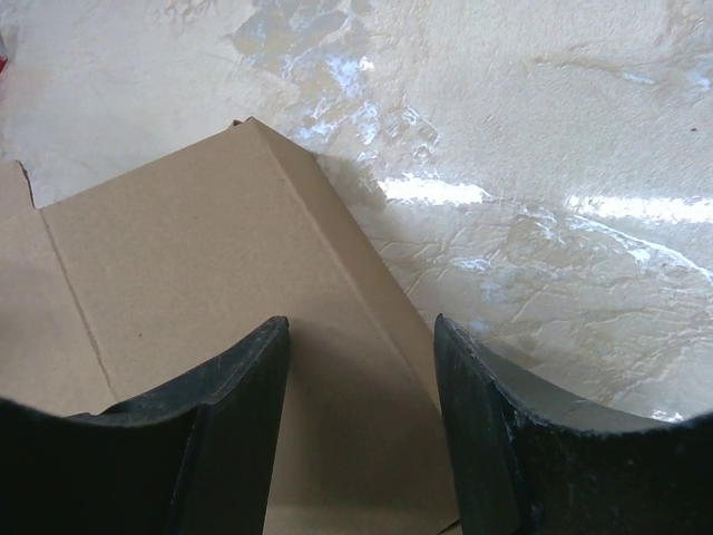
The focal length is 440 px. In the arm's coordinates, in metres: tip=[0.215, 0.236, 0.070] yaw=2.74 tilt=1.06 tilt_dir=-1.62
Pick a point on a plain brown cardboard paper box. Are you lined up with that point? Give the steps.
Plain brown cardboard paper box: at (132, 279)
Where the gripper would land if it went straight down: (368, 326)
Offset right in the image ≈ -0.079 m
Offset up in the image ≈ 0.017 m
Image right, in the arm's axes = (cos(yaw), sin(yaw)) = (cos(2.74), sin(2.74)) = (-0.920, 0.391)
Image up, in the arm's axes = (-sin(yaw), cos(yaw)) = (-0.391, -0.920)
Move = offset right · image right + offset up · image up = -0.079 · (-0.920, 0.391) + 0.017 · (-0.391, -0.920) = (0.066, -0.047) m
Goal = tip + move = (0.215, 0.236) + (0.066, -0.047) = (0.281, 0.189) m
Length of the move = √(0.066² + (-0.047)²) = 0.081 m
Lined up (within 0.02 m)? 0.081 ≥ 0.02, so no
